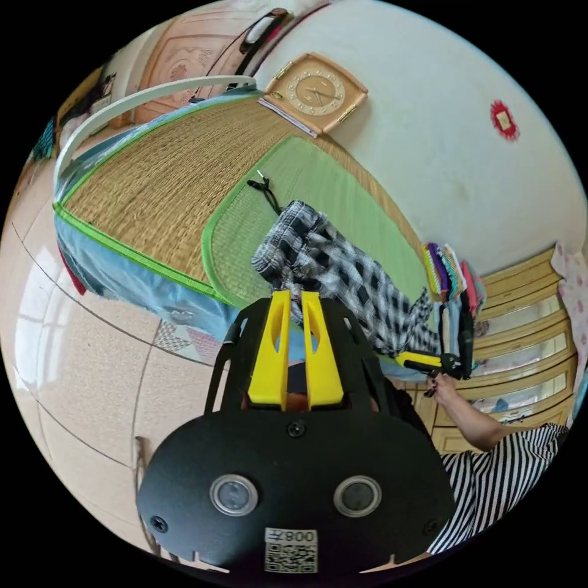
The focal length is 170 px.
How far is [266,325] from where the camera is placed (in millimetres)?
92

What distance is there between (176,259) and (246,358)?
17.2 centimetres

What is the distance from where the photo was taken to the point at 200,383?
0.536 metres

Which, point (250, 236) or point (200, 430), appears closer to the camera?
point (200, 430)

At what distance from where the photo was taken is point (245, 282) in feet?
0.715

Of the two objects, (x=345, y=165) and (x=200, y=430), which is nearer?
(x=200, y=430)

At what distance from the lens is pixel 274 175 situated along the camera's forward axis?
30.9cm

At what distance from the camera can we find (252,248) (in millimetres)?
237

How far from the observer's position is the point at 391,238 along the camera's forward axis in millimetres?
620

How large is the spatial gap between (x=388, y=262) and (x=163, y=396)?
0.932 meters

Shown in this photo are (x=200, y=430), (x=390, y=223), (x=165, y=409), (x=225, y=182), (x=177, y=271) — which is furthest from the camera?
(x=390, y=223)

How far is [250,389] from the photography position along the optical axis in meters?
0.063

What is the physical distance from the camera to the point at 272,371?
0.231 ft

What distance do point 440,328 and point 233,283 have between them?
106.9cm

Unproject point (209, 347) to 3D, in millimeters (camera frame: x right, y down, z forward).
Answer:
(-323, 176, 579)

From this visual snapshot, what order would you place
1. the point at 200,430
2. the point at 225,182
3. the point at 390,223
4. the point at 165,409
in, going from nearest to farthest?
the point at 200,430 → the point at 225,182 → the point at 165,409 → the point at 390,223

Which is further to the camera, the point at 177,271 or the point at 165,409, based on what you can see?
the point at 165,409

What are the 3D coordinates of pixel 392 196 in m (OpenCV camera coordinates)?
(0.564, -0.607, 0.811)

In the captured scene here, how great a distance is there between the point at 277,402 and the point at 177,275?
0.181 meters

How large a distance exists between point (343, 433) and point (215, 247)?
0.228 m

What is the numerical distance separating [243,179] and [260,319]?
291 millimetres

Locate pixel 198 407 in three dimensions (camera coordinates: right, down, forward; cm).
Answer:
(-36.6, 40.1, 50.7)

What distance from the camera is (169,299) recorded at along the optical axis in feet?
0.638
